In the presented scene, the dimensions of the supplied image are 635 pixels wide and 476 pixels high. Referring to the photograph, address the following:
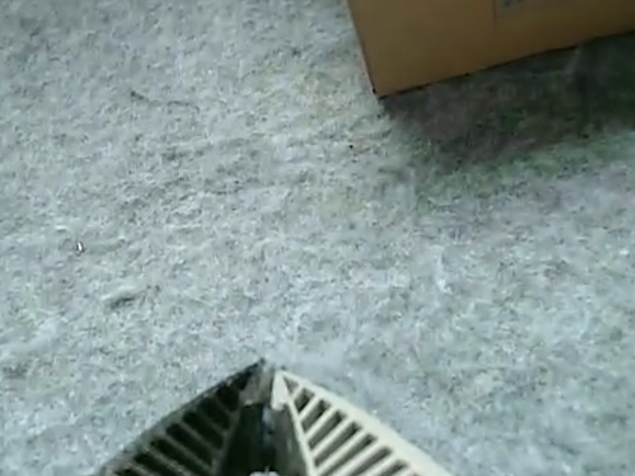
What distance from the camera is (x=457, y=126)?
0.184 metres

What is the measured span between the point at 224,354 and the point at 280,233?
0.036 meters

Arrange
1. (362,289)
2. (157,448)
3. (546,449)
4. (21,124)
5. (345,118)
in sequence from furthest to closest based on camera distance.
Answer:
(21,124) → (345,118) → (362,289) → (546,449) → (157,448)

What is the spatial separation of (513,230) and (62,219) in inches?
5.16

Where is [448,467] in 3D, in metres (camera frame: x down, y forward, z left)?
(0.051, 0.149, -0.029)

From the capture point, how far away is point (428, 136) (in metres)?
0.185

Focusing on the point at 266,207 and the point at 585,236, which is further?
the point at 266,207

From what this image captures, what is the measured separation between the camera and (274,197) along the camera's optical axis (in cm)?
19.0

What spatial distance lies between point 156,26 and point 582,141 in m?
0.140

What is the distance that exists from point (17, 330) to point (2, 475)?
1.59 inches

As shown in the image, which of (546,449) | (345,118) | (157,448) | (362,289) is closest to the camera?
(157,448)

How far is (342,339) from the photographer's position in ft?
0.551

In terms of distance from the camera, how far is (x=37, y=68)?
23.7 centimetres

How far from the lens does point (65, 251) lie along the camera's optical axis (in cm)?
20.2

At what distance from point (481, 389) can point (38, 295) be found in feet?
0.419

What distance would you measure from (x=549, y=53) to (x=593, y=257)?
58 millimetres

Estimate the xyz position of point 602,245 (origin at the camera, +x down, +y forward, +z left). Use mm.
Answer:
(2, 161, -66)

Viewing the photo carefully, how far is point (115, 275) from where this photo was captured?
7.61 inches

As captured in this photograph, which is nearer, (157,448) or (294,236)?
(157,448)

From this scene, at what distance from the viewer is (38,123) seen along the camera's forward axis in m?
0.226

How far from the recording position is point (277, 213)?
18.8 centimetres

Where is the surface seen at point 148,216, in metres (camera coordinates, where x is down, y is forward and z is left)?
(-0.006, 0.199, 0.049)

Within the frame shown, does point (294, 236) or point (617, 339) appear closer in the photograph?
point (617, 339)
